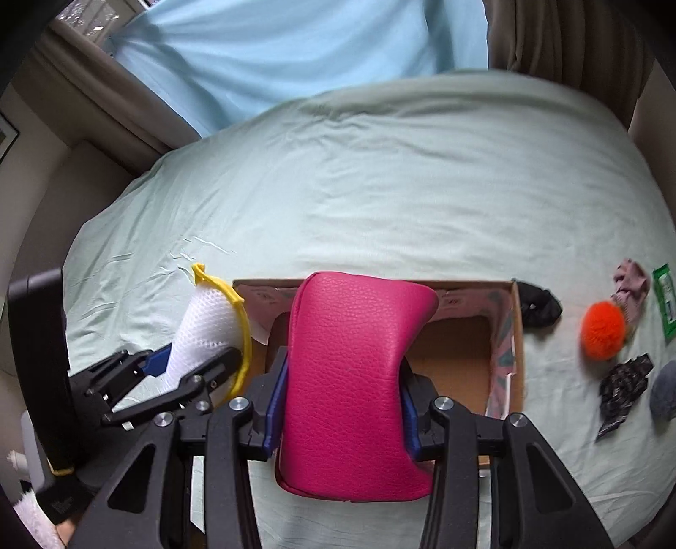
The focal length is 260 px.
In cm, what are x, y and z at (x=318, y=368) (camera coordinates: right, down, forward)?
(-0.7, 3.1, 9.6)

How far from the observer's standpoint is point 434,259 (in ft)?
1.088

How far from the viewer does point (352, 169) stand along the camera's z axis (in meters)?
0.437

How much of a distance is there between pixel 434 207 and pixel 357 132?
0.821 ft

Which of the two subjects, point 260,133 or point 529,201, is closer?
point 529,201

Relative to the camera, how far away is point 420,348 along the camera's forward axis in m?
0.296

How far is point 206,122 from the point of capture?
0.872 metres

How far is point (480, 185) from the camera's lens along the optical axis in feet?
1.125

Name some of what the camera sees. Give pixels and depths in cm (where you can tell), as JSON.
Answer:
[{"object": "pink cloth", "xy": [632, 287]}, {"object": "pink leather pouch", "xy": [351, 372], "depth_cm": 9.3}, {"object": "box", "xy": [461, 359], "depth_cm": 27.5}, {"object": "sponge", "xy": [207, 334], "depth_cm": 16.0}, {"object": "orange pompom", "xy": [602, 334]}, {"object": "black scrunchie", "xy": [539, 308], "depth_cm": 24.1}]

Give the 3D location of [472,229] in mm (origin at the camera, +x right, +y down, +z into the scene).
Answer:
(190, -84, 326)

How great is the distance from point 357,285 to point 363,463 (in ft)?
0.242

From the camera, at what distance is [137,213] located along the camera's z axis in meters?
0.683

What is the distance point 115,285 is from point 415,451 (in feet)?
3.024

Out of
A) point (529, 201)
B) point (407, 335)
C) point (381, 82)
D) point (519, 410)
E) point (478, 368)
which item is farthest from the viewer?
point (381, 82)

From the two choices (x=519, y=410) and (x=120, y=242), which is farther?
(x=120, y=242)

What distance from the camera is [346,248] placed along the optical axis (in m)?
0.383

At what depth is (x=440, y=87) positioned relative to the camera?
402mm

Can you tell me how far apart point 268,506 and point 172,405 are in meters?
0.306
